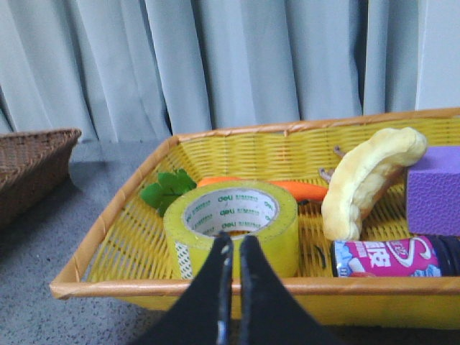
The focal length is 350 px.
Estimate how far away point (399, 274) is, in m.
0.22
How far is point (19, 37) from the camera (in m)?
0.62
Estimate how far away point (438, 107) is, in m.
0.56
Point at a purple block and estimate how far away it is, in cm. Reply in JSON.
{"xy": [434, 190], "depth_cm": 29.3}
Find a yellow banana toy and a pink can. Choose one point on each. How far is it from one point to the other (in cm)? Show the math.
Yellow banana toy: at (366, 180), depth ≈ 31.2 cm
Pink can: at (392, 256), depth ≈ 22.6 cm
Difference across the image ≈ 4.7 cm
Depth difference = 31.2 − 22.6 = 8.6 cm
Total distance = √(difference across the image² + depth difference²) = √(4.7² + 8.6²) = 9.8 cm
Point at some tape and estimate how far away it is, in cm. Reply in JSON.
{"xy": [231, 223], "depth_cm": 34.9}
